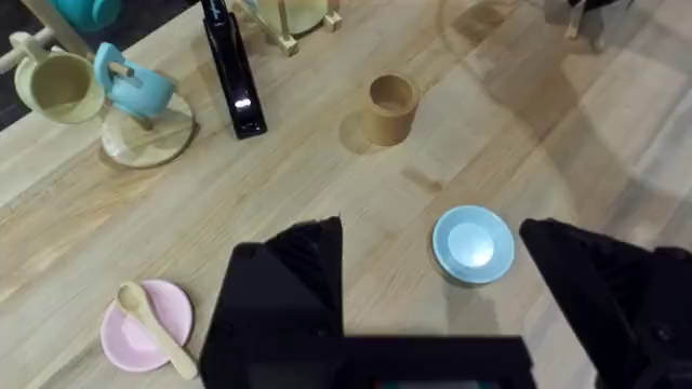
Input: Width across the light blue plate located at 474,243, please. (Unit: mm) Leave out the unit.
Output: 81
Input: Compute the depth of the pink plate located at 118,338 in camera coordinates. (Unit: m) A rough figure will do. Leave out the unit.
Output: 0.35
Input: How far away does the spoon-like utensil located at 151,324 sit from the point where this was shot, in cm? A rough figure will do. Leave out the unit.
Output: 34
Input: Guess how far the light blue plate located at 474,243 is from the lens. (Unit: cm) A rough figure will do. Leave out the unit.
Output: 39
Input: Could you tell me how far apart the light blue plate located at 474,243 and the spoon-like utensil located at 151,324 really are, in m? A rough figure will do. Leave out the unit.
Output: 0.31
